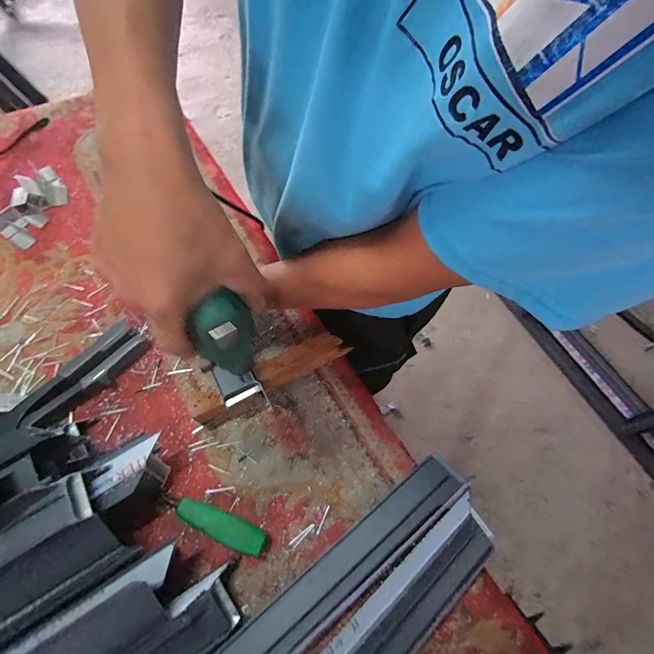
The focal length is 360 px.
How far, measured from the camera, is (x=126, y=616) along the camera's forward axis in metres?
0.353

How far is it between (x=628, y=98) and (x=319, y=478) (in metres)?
0.447

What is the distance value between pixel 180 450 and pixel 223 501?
8.8 cm

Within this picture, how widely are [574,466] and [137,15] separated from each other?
165.7 cm

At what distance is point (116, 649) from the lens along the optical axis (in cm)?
34.7

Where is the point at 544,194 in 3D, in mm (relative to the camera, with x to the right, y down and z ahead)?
(103, -63, 172)

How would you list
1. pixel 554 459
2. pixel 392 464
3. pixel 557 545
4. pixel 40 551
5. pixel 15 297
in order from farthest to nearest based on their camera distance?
pixel 554 459 → pixel 557 545 → pixel 15 297 → pixel 392 464 → pixel 40 551

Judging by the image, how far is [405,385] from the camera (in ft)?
4.534

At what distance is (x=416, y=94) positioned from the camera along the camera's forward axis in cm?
18.6

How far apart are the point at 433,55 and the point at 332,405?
0.409 m

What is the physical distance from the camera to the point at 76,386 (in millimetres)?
486

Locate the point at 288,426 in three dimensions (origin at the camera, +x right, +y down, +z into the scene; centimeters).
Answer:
(-5.1, 13.4, 48.8)

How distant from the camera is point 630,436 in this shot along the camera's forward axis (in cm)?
132.2

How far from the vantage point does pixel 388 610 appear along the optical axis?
1.238ft

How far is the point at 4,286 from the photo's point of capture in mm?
568

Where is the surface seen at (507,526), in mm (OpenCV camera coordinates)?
(602, 667, 1218)

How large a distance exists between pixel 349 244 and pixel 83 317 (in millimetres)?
459

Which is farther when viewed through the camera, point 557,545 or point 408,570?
point 557,545

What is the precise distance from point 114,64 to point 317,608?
1.595ft

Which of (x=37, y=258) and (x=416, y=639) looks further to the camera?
(x=37, y=258)

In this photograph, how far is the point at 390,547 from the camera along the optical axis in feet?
1.324

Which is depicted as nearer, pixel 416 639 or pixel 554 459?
pixel 416 639

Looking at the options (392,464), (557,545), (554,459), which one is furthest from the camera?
(554,459)
